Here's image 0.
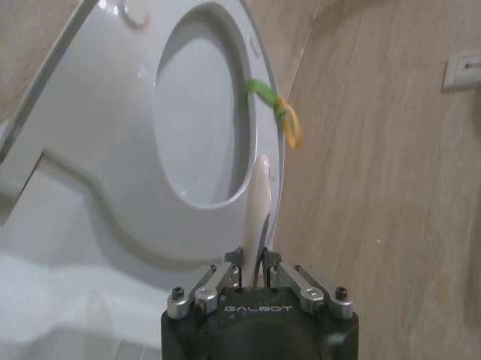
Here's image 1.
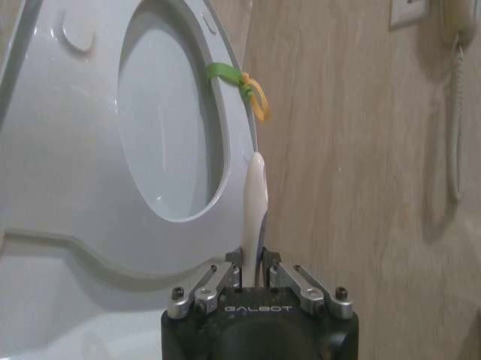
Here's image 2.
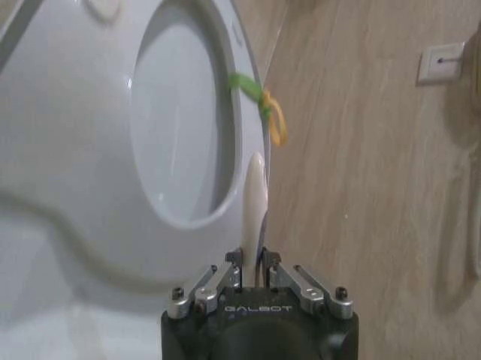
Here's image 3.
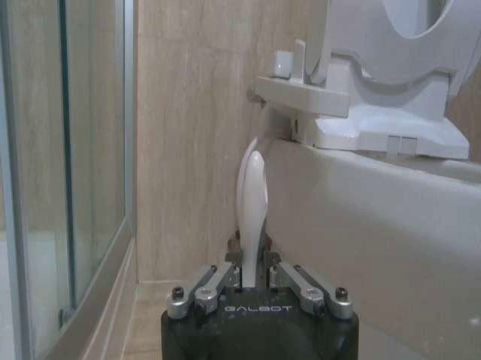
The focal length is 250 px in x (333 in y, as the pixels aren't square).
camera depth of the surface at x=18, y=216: 26.3 centimetres
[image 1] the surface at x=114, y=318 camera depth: 32.8 centimetres
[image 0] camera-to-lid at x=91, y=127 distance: 28.3 centimetres
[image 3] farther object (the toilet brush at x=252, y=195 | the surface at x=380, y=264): the surface at x=380, y=264
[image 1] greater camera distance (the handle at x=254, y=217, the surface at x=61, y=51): the surface at x=61, y=51
